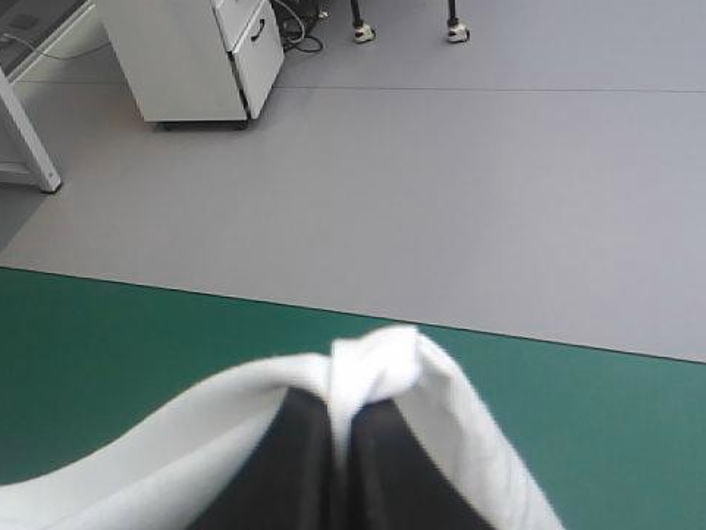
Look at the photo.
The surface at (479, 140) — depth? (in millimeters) 2211 mm
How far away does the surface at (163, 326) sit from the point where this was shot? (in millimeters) 728 mm
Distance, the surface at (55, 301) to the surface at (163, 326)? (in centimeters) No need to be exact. 14 cm
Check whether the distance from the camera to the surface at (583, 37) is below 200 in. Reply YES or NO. YES
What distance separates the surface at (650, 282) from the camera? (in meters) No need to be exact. 1.72 m
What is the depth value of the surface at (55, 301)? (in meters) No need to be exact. 0.78 m
